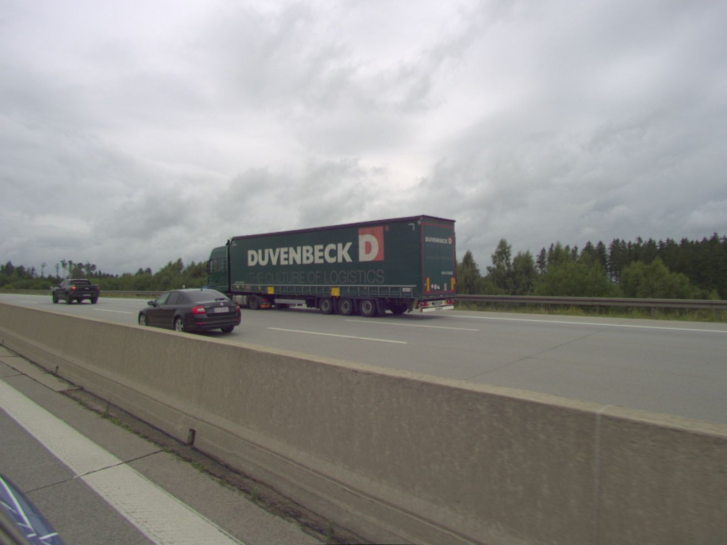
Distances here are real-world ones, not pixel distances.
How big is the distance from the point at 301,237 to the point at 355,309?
475 cm

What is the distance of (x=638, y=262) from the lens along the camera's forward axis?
53.3 metres

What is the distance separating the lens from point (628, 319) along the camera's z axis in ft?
55.5

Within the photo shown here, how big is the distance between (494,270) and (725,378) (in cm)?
1087

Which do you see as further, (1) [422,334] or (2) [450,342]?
(1) [422,334]

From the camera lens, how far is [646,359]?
29.7 feet

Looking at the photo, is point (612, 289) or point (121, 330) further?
point (612, 289)

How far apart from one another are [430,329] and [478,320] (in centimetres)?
367

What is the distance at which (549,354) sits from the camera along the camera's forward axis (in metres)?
9.99

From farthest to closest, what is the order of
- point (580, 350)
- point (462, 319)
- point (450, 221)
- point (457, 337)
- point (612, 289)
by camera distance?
point (612, 289), point (462, 319), point (450, 221), point (457, 337), point (580, 350)

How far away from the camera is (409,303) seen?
17892 mm

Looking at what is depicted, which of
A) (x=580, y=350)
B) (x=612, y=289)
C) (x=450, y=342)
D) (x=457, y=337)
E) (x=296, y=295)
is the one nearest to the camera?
(x=580, y=350)

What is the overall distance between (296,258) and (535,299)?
1144 centimetres

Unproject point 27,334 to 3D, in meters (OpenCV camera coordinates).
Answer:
(-6.94, 1.24, 9.48)

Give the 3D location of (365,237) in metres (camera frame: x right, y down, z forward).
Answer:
(0.09, -1.47, 19.45)

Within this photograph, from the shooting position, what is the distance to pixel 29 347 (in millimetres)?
9255

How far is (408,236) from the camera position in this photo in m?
17.9

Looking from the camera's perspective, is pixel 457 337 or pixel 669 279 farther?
pixel 669 279

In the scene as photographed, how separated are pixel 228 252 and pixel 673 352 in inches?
893

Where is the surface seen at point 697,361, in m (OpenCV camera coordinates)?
(6.59, 1.71, 8.84)

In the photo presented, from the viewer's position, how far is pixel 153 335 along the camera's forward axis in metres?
14.8

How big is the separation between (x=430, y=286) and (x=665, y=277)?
138 ft

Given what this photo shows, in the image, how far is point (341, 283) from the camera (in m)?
20.6
